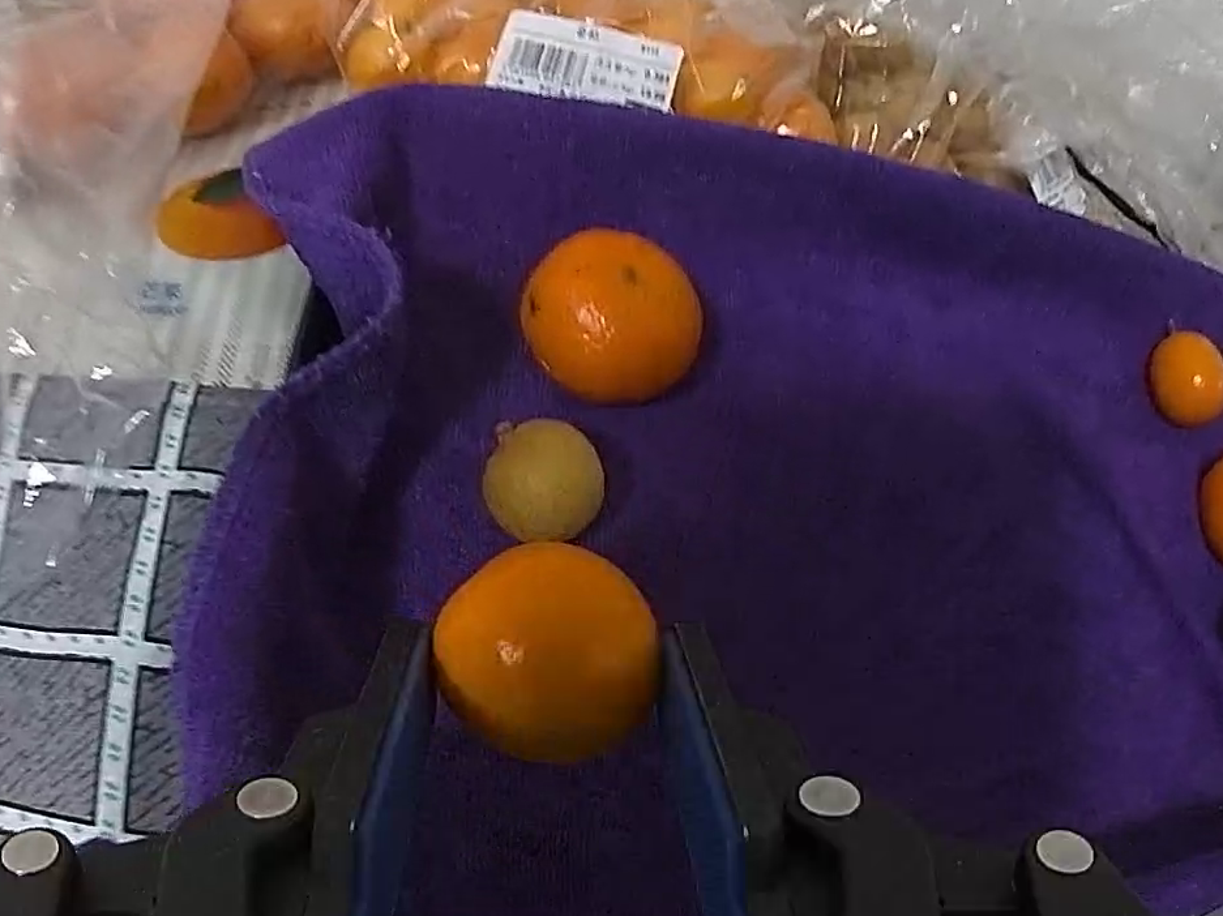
Edge to edge, how wide is the larger orange @ x=546, y=645? Roughly is fine.
0.03m
For the purple towel and the larger orange @ x=546, y=645, which is farther from the camera?
The purple towel
